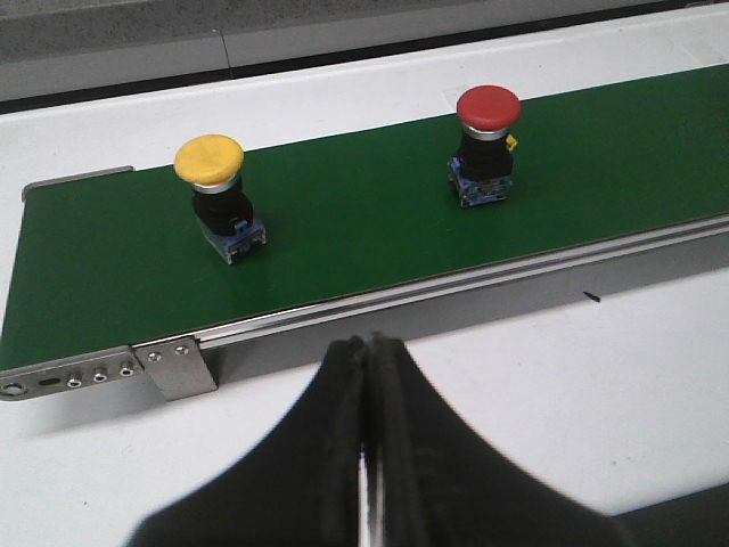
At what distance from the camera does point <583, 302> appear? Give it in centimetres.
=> About 41.2 centimetres
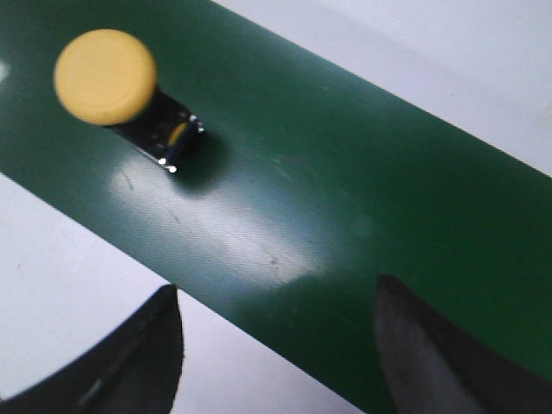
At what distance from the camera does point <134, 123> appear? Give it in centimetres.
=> About 16.9 centimetres
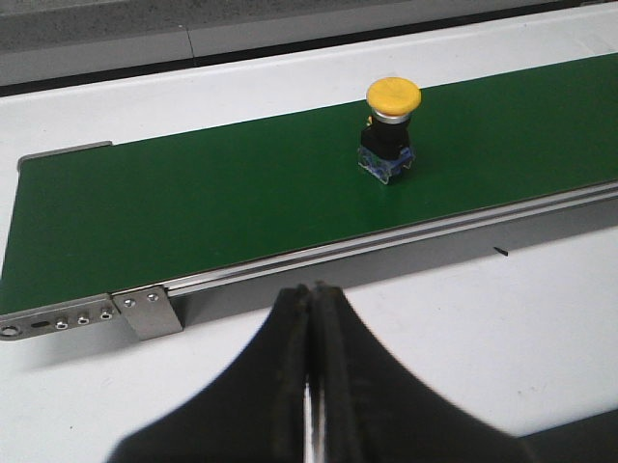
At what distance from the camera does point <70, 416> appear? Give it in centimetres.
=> About 33.8 centimetres
